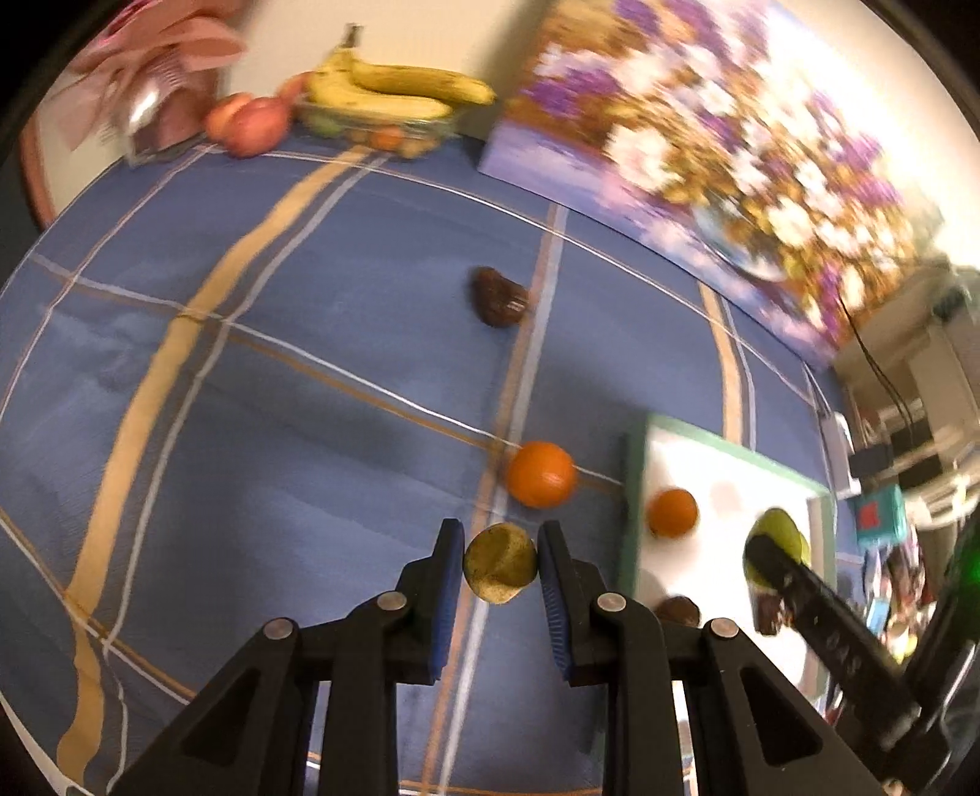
Q1. If the robot picked up the dark brown fruit located at (x=498, y=299), which way would it have to carry it in the image to reach the orange located at (x=542, y=476), down or up?
Options: up | down
A1. down

Q2. Is the width of the orange located at (x=542, y=476) too great for fingers that open to 20 millimetres?
Options: No | Yes
A2. Yes

